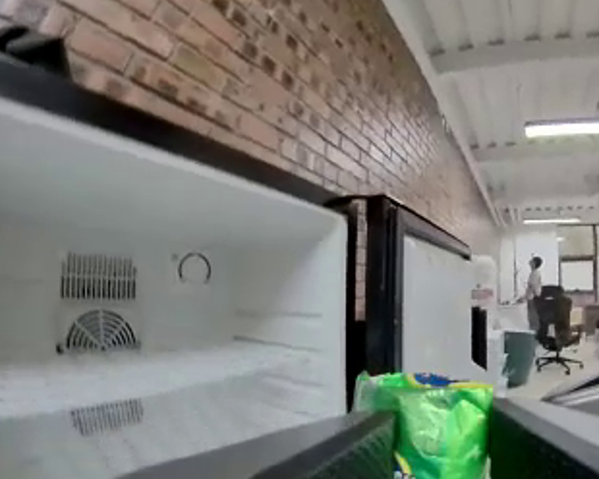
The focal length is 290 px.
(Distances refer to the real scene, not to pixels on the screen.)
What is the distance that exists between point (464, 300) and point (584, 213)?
3.629m

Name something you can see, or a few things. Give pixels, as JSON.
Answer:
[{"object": "open fridge", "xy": [89, 225]}]

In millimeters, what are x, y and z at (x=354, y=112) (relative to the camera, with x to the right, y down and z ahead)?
(169, -454, 1021)

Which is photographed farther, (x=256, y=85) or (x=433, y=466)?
(x=256, y=85)

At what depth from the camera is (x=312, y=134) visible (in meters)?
0.842

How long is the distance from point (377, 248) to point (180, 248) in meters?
0.250

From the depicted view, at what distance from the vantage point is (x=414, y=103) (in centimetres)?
151.6

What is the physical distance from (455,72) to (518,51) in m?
0.538

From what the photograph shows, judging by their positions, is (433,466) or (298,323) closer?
(433,466)

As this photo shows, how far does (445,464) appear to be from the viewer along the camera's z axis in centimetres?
7.6

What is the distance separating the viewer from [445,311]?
40.1 cm

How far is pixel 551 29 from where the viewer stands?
1.375 metres

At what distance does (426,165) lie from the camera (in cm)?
160.7

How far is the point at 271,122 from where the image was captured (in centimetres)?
72.7

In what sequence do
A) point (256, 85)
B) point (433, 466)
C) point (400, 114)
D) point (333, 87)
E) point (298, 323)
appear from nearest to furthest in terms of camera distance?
point (433, 466) < point (298, 323) < point (256, 85) < point (333, 87) < point (400, 114)

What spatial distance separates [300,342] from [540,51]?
2588 millimetres

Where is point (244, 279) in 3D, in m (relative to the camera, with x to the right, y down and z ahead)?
(-0.077, 0.053, 0.431)

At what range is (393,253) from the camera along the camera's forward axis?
0.290m
